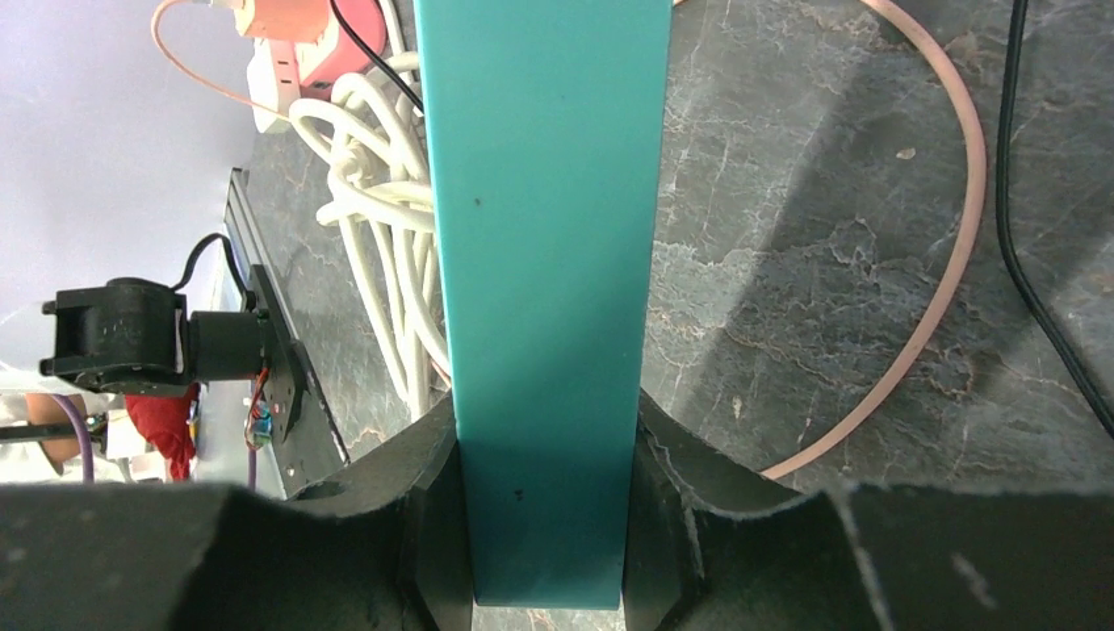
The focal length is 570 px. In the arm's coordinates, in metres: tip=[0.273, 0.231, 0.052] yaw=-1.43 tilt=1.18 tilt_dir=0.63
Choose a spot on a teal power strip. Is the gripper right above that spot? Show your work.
Teal power strip: pixel (543, 71)
Going straight down, the gripper lands at: (659, 377)
Offset right in the picture: about 0.062 m, after correcting for the viewing angle (in raw pixels, the point is left of the landing spot)
Offset up in the picture: about 0.043 m
Picture right, in the arm's axes = (cos(yaw), sin(yaw)) = (cos(-1.43), sin(-1.43)) = (0.140, -0.990)
Picture up, in the arm's axes = (-sin(yaw), cos(yaw)) = (0.990, 0.140)
Move = offset right * picture right + offset up * picture up = 0.062 * (0.140, -0.990) + 0.043 * (0.990, 0.140) = (0.051, -0.055) m
Goal = tip + move = (0.273, 0.231) + (0.051, -0.055) = (0.324, 0.176) m
Distance to move = sqrt(0.051^2 + (-0.055)^2) = 0.075 m
Lined up (within 0.02 m)? 0.075 >= 0.02, so no
